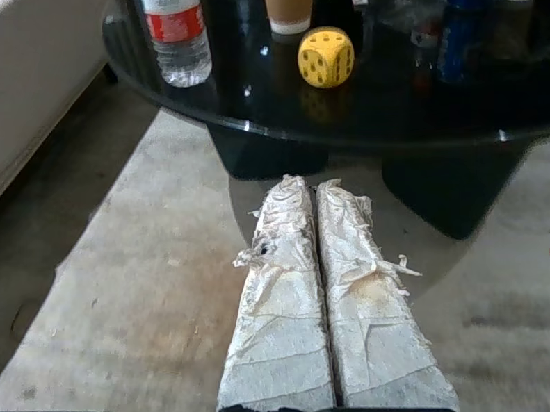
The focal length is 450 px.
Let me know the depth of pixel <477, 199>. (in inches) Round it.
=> It's 32 inches away.
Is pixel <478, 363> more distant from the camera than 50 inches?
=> Nope.
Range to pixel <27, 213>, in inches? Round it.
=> Approximately 43 inches.
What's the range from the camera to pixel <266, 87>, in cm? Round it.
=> That's 57 centimetres.
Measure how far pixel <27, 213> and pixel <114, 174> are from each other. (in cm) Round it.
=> 23 centimetres or so.
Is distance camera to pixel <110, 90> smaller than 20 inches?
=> Nope.
